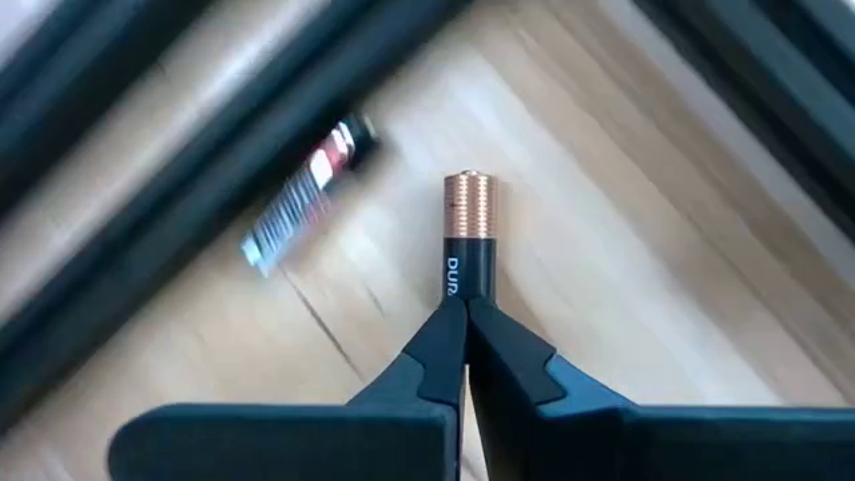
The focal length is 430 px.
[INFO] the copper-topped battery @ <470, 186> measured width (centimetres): 1.3
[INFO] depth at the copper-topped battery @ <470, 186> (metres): 0.110
